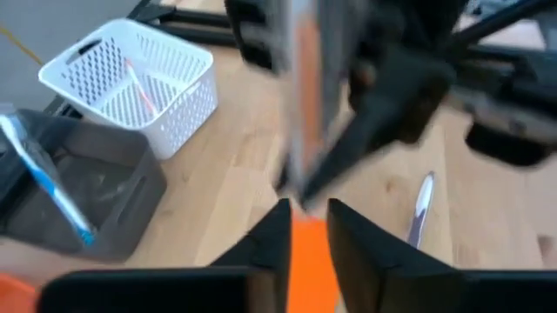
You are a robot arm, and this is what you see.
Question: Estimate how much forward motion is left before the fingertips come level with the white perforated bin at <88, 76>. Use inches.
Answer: 13.0in

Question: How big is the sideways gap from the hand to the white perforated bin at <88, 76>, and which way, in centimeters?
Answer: 29.5cm to the left

